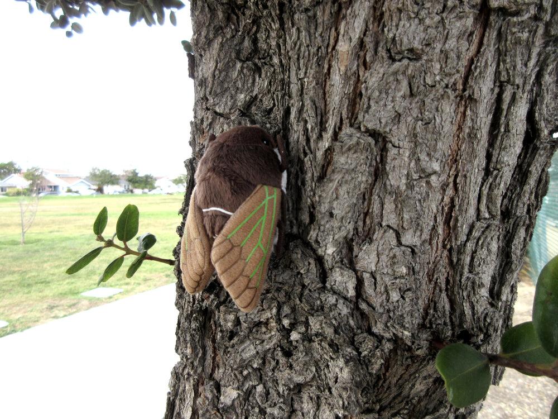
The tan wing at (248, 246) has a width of 4.5 centimetres.
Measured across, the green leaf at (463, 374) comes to 3.3 centimetres.
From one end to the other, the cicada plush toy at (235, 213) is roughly 14.7 centimetres.
